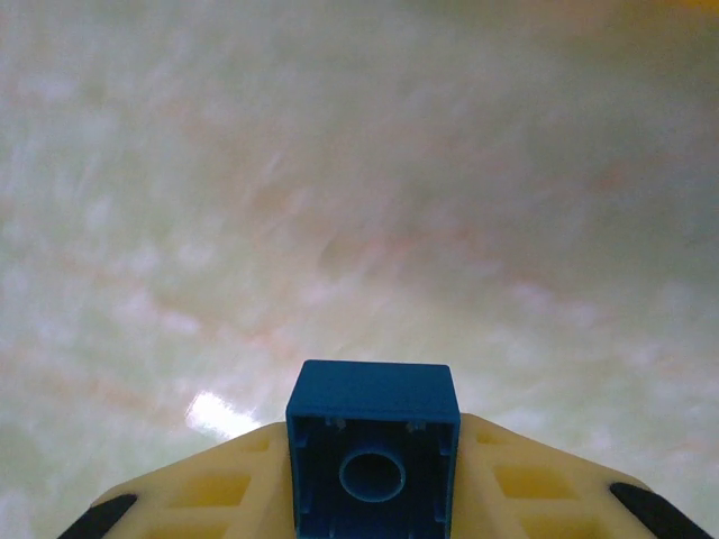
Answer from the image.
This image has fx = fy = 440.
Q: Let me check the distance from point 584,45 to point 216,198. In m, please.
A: Roughly 0.169 m.
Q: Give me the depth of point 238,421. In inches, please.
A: Maybe 7.7 in.
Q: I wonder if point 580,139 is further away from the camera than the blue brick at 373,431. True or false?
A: True
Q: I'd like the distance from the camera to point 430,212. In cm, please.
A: I'd say 18.6 cm.
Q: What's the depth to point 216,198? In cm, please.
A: Around 19.3 cm.
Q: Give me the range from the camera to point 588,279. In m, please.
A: Roughly 0.182 m.
